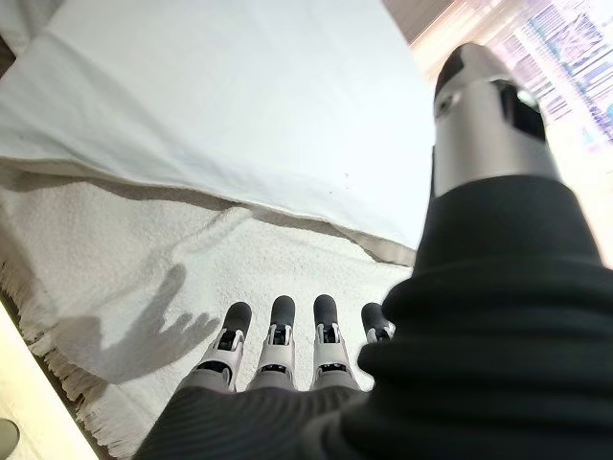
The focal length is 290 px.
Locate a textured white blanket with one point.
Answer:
[145,278]

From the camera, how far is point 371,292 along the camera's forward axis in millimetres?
366

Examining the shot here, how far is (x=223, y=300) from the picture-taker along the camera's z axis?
0.294 m

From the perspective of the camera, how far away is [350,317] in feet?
1.109
